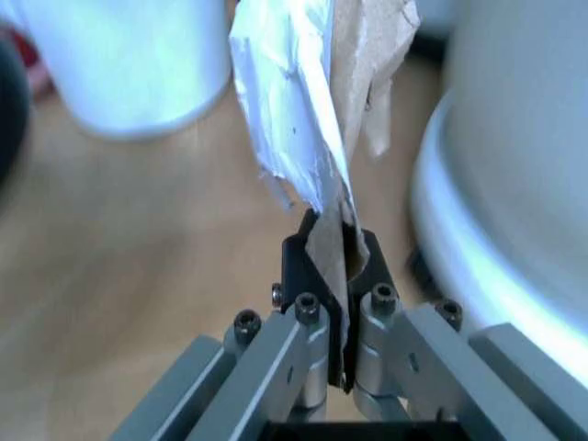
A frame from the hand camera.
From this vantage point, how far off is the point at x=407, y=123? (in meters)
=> 0.523m.
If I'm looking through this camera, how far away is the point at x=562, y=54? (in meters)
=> The depth is 0.182m.
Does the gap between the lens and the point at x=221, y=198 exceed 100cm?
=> No.
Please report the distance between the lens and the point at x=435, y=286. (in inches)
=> It's about 13.8in away.
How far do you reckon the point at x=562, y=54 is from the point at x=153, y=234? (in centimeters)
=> That's roughly 43.7cm.
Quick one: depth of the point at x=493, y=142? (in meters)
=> I'd say 0.250m.
